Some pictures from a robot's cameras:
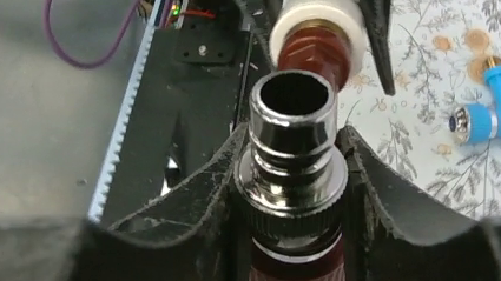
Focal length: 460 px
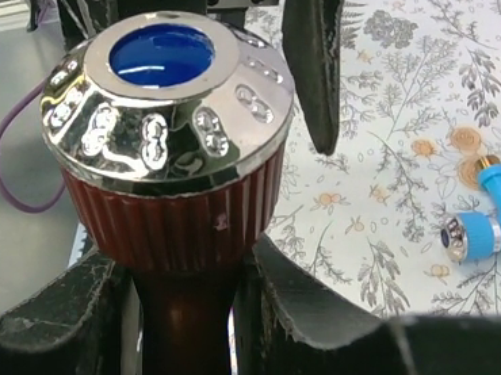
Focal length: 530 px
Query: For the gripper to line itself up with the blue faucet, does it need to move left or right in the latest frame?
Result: Right
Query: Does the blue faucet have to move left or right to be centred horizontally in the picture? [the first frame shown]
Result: Left
